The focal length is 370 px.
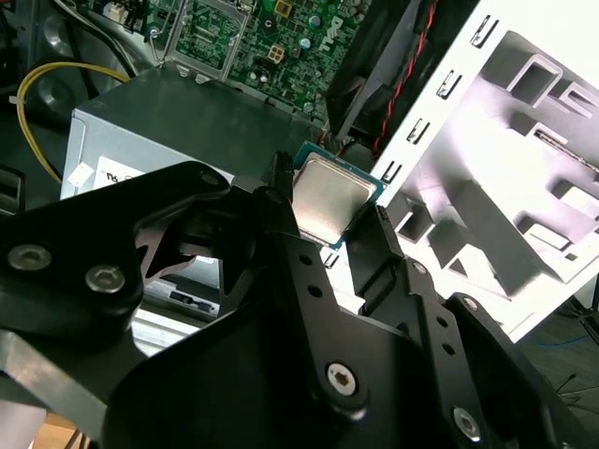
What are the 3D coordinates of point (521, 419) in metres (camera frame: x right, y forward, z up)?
(0.052, 0.085, -0.046)

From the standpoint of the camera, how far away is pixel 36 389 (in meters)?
0.062

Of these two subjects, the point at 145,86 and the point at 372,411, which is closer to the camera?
the point at 372,411

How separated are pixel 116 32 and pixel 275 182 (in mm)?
253

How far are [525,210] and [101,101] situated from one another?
0.386 metres

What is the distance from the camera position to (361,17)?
268 millimetres

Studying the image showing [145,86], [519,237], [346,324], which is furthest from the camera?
[519,237]

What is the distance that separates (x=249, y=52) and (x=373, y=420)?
0.287m

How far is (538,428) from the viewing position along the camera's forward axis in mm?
80

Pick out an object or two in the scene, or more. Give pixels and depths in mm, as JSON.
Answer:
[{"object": "cpu", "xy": [336, 192], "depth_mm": 153}]

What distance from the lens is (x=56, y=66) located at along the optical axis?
0.834ft

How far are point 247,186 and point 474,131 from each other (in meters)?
0.283

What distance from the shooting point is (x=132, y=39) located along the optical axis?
0.295 m

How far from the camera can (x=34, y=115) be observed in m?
0.325

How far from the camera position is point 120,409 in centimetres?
5.1

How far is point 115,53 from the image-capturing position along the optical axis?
0.282 meters

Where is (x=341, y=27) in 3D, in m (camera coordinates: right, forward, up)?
(0.032, 0.281, 0.149)

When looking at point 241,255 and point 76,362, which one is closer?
point 76,362
